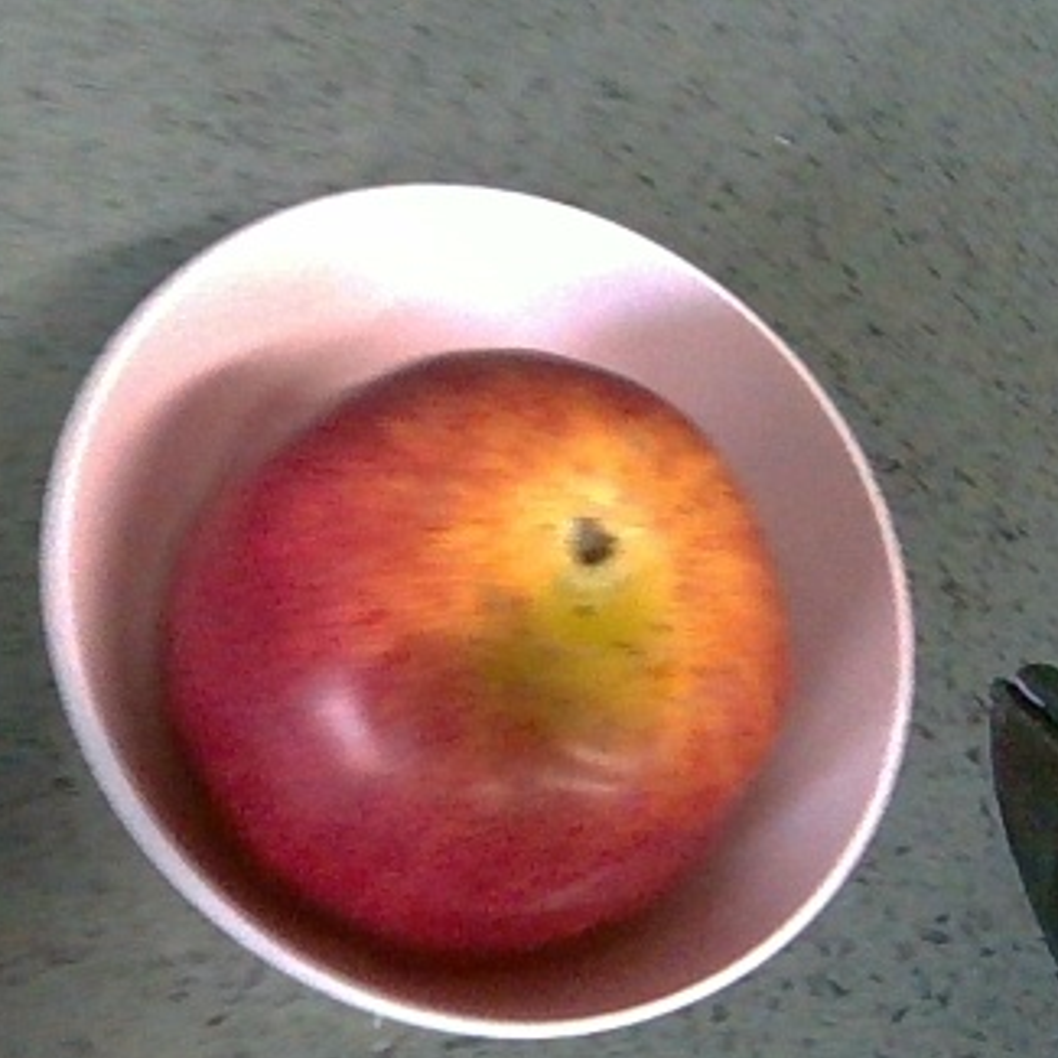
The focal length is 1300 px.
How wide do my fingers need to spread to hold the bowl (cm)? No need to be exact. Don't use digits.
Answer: eleven centimetres
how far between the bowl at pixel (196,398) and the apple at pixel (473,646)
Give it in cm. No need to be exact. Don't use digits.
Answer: seven centimetres
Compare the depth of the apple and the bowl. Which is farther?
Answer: the bowl
